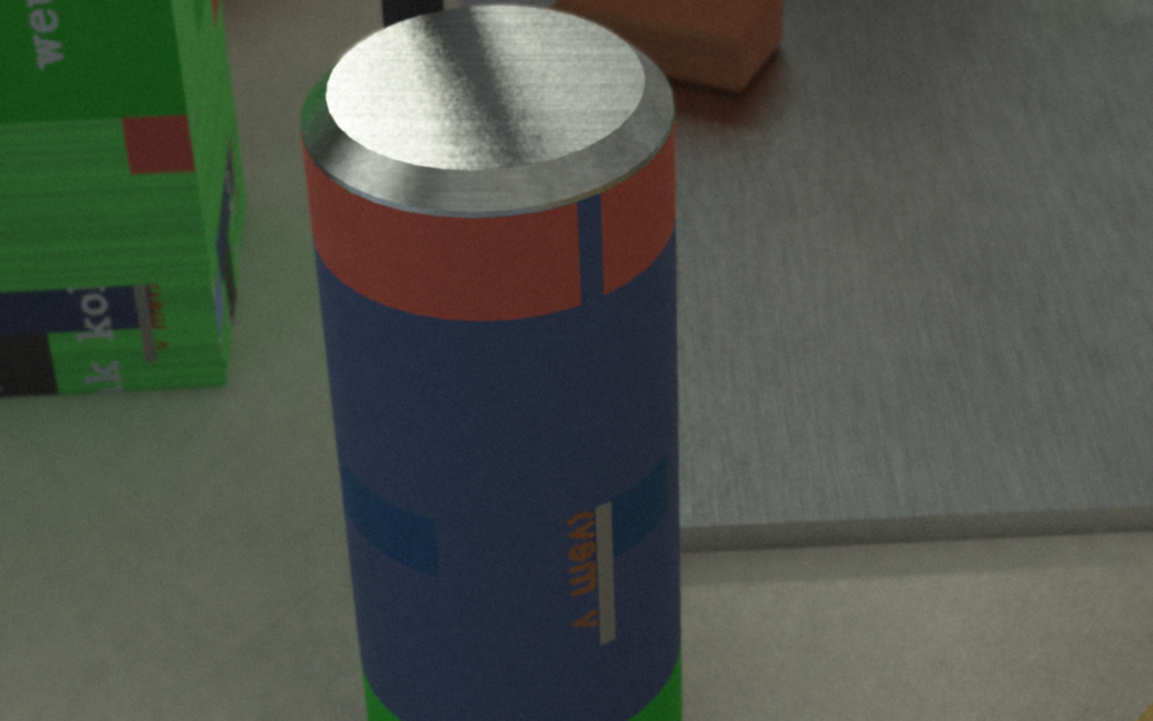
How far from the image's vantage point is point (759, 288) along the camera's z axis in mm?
545

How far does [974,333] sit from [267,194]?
16.7cm

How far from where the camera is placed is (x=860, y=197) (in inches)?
22.50

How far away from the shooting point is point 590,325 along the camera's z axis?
36.5 centimetres

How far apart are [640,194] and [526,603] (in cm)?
6.9

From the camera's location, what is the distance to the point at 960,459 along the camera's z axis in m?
0.498

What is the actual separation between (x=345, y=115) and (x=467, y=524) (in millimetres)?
64

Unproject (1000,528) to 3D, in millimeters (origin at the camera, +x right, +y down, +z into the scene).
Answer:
(79, 31, 488)

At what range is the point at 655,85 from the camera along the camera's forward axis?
0.369 m

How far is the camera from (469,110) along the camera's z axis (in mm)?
362

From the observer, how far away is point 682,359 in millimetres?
527

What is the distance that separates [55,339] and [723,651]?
0.506 ft

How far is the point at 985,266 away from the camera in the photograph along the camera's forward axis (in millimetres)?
549

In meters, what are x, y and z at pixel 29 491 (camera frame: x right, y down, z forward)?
(-0.107, 0.026, 0.510)

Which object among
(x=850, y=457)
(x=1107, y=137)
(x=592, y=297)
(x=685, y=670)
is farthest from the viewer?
(x=1107, y=137)

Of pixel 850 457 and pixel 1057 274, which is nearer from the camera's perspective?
pixel 850 457

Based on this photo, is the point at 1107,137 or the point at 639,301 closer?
the point at 639,301
